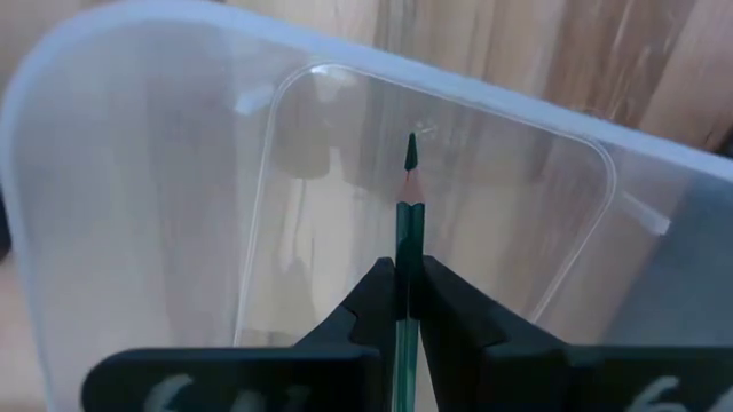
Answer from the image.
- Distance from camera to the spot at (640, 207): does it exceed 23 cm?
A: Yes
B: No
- B
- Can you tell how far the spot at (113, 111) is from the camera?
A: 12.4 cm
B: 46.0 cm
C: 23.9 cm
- A
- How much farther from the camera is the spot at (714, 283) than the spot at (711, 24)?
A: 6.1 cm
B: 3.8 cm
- B
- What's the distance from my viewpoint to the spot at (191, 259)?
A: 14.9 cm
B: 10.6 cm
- A
